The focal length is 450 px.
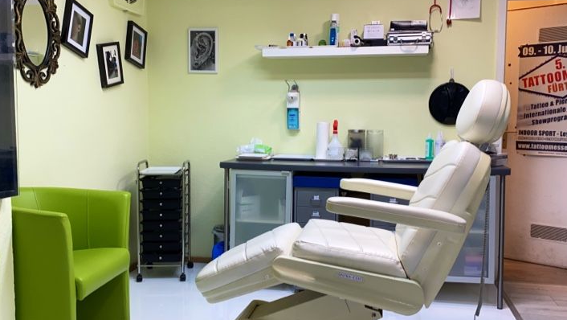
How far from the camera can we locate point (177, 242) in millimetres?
3427

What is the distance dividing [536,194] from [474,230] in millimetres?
1185

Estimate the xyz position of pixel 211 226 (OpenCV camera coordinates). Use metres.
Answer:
(-0.63, 0.58, 3.98)

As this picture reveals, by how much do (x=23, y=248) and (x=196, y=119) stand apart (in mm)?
1994

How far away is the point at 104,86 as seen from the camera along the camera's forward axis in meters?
3.35

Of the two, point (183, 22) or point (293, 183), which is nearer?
point (293, 183)

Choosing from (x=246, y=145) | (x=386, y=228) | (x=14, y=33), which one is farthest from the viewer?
(x=246, y=145)

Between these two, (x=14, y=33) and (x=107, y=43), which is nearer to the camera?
(x=14, y=33)

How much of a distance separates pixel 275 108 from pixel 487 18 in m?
1.79

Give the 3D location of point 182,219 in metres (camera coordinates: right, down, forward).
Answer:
(-0.77, 0.45, 3.48)

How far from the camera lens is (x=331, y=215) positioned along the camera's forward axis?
10.3ft

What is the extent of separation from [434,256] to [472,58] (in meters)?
2.30

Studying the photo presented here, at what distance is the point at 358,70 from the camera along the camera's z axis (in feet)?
12.0

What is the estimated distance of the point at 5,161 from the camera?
2.09m

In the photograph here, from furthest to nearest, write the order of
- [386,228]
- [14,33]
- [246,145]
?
[246,145]
[386,228]
[14,33]

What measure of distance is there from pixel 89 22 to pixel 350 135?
2072 millimetres

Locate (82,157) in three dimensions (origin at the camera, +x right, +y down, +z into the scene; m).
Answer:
(-1.36, -0.02, 3.11)

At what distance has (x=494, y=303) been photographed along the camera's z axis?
303 cm

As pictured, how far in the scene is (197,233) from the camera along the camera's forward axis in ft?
13.1

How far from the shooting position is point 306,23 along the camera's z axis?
3.71 m

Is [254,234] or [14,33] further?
[254,234]

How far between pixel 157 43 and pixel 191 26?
1.11 feet

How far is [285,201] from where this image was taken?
3309mm
